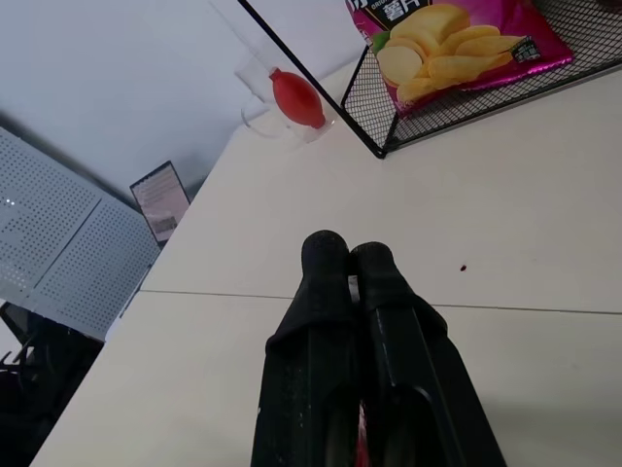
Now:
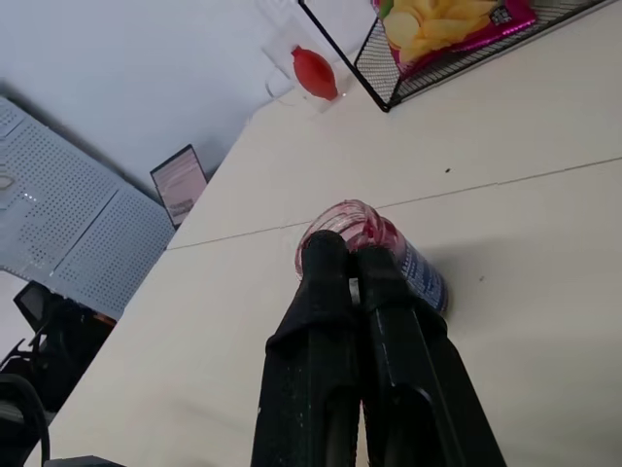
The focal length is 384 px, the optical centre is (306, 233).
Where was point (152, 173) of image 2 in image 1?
[131, 188]
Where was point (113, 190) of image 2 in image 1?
[93, 202]
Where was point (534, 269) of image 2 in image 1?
out of view
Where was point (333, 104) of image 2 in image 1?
[320, 134]
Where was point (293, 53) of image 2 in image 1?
[271, 76]
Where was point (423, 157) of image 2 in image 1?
[428, 237]
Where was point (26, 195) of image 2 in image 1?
[2, 208]
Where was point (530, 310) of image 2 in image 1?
out of view
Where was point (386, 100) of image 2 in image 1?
[381, 144]
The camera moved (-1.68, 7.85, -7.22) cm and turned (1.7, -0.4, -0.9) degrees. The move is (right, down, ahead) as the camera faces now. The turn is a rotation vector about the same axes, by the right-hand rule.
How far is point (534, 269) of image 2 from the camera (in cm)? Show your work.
In image 1: out of view, so can't triangulate
Depth ≈ 20.2 cm
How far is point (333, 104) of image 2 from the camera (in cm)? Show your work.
In image 1: (320, 134)
Lens distortion: small
Corrected for the turn = (320, 134) rotated by (-1.7, 0.4, 0.9) degrees = (324, 146)
Disparity in y = 146 - 104 = 42 px
Pixels from centre = 146 - 233 = -87 px
Depth = (focal length · move down - pixels from centre · move ahead) / disparity = (384 · 7.85 - (-87) · (-7.22)) / 42 = (3014.4 - 628.14) / 42 = 2386.26 / 42 = 56.8 cm
